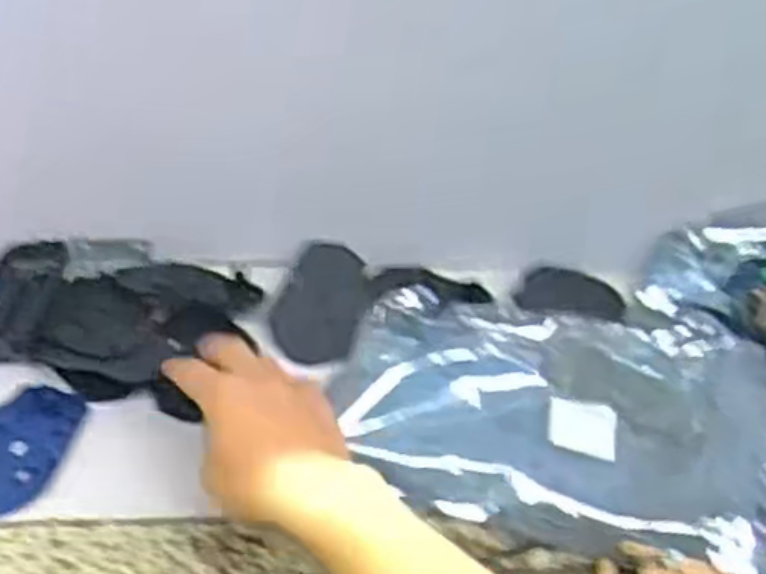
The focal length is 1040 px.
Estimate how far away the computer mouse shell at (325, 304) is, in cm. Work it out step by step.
Endpoints: (344, 246), (296, 363)
True size ≈ 9.4 cm
Size in the image = √((344 - 296)² + (363 - 246)²) = 126 px
Depth = focal length × true size / size in the image = 1040 × 9.4 / 126 = 77.6 cm
